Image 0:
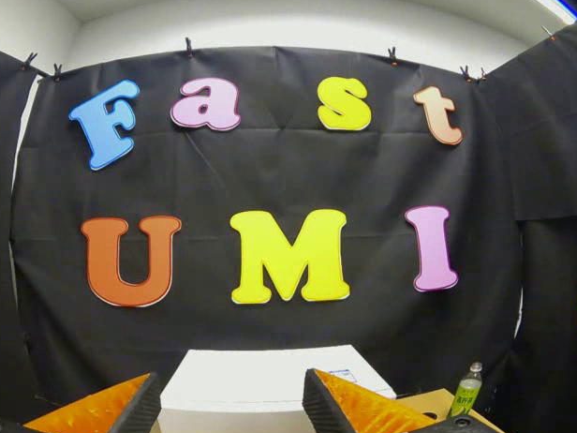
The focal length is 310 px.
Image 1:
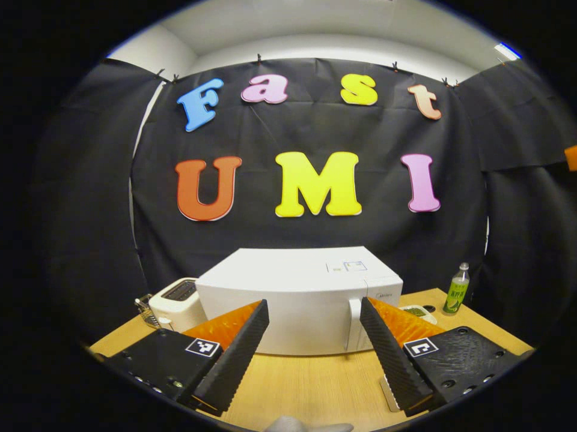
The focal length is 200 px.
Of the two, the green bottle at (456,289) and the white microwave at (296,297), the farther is the green bottle.
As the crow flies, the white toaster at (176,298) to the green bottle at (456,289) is seventy-six centimetres.
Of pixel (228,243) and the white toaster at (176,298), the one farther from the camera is pixel (228,243).
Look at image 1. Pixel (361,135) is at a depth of seventy-four centimetres.
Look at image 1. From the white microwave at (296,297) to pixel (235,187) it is fifty-eight centimetres.
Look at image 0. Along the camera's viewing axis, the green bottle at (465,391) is forty-nine centimetres out.
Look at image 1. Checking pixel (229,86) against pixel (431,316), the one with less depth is pixel (431,316).
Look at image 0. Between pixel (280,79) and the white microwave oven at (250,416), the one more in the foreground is the white microwave oven at (250,416).
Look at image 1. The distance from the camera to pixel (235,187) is seventy-five centimetres.
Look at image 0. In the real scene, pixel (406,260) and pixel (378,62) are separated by eighty-six centimetres, point to point.
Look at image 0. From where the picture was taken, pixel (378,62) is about one hundred two centimetres away.
